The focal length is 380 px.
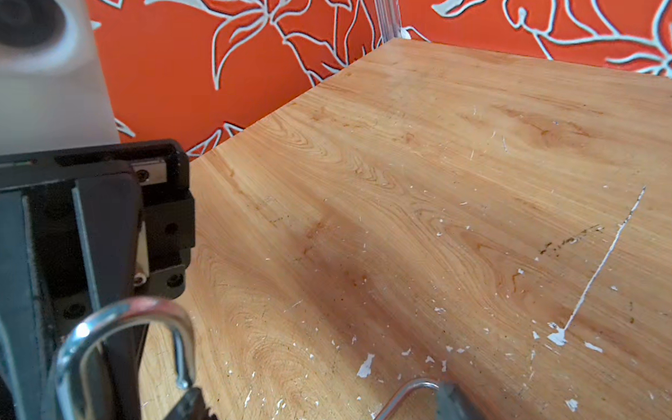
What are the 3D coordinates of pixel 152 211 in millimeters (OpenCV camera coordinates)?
(-82, 0, 166)

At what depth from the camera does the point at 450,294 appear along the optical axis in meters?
0.331

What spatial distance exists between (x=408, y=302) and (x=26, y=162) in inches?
11.14

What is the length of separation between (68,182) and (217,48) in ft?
1.953

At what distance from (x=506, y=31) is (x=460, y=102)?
0.604 feet

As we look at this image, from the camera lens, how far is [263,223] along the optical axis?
46.9cm

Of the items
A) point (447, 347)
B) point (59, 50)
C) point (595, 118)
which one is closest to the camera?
point (59, 50)

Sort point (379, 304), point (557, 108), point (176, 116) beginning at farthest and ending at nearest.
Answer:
point (176, 116)
point (557, 108)
point (379, 304)

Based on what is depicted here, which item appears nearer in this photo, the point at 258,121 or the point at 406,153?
the point at 406,153

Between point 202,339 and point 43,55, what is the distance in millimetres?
311

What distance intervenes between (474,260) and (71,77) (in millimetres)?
323

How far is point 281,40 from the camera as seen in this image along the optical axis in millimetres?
707

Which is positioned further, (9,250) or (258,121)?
(258,121)

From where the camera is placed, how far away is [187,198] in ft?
0.569

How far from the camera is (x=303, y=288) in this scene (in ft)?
1.240

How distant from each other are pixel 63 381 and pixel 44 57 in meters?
0.083

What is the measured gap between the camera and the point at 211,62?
0.651m

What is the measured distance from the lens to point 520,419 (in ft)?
0.835

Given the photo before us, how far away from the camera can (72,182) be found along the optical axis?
0.126 meters

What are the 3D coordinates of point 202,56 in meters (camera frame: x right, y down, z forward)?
(-0.234, -0.252, 0.639)

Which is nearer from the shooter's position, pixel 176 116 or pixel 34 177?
pixel 34 177

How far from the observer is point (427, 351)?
302mm

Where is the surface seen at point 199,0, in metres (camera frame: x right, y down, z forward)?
(-0.228, -0.327, 0.603)
